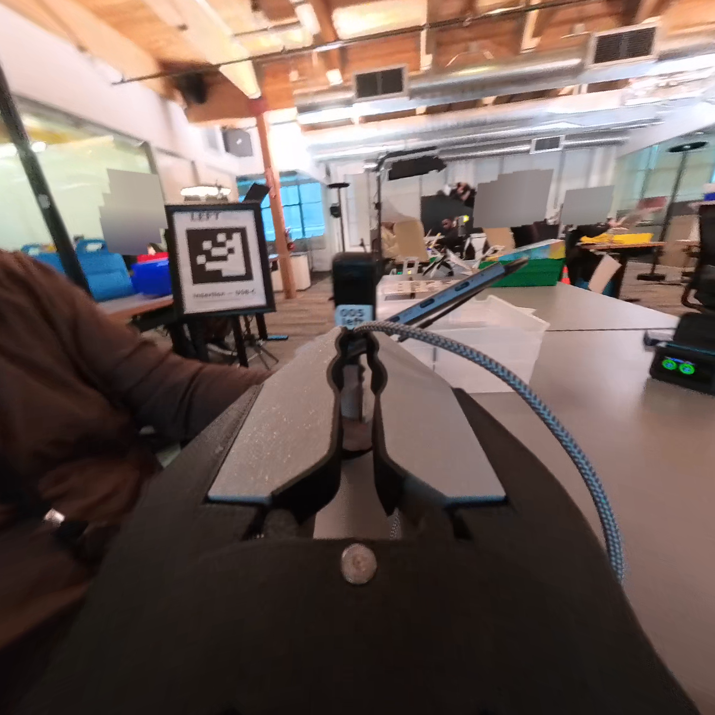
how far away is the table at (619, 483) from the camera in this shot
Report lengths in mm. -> around 269 mm
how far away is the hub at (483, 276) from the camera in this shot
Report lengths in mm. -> around 159 mm
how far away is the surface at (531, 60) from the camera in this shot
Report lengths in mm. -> around 3496 mm
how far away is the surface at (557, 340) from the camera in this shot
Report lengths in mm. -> around 612 mm
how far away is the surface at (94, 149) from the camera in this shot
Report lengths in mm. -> around 3697 mm
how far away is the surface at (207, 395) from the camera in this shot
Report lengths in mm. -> around 407 mm
